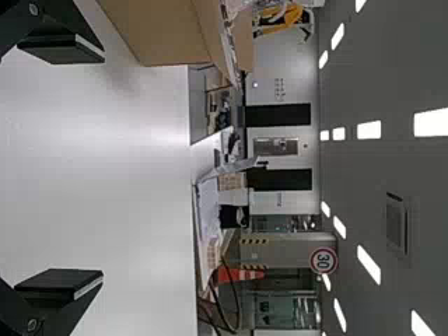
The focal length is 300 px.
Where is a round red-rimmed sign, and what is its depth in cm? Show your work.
Position in the image: (324, 259)
Edge pixels: (310, 261), (336, 261)
Span in the image = 336 − 310 = 26 px
Actual span ≈ 45.5 cm
Distance = focal length × actual span ÷ span in the image = 300 × 45.5 ÷ 26 = 525.0 cm
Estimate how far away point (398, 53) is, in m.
3.88
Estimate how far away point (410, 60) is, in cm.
355.4
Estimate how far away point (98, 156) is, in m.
0.40
